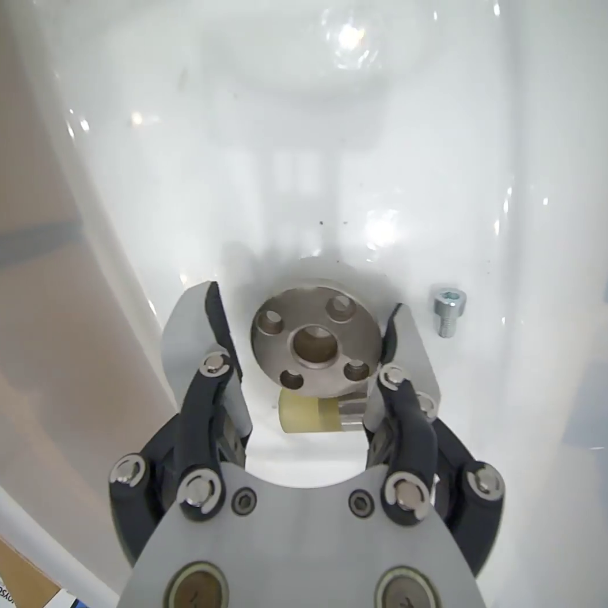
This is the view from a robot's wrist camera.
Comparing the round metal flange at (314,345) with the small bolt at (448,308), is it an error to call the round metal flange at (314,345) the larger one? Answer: no
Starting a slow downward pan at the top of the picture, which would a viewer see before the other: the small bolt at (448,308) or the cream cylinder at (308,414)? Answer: the small bolt
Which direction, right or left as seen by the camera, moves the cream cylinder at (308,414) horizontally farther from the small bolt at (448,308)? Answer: left
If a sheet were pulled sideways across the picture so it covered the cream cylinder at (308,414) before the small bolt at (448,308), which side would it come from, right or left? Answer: left
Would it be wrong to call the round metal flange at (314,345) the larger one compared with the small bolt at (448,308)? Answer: no
